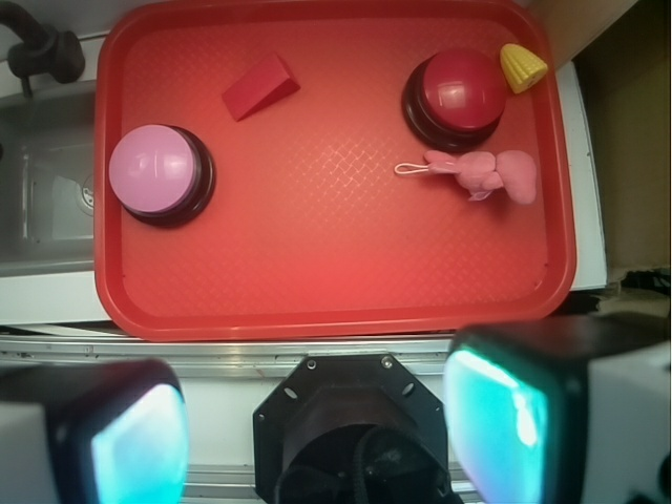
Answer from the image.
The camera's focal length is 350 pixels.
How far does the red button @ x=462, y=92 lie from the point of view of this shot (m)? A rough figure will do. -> Around 0.27 m.
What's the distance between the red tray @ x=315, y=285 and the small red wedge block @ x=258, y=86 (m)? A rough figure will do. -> It comes to 0.18 m.
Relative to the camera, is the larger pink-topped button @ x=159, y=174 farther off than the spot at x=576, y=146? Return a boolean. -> false
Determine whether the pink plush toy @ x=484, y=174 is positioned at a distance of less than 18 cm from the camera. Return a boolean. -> false
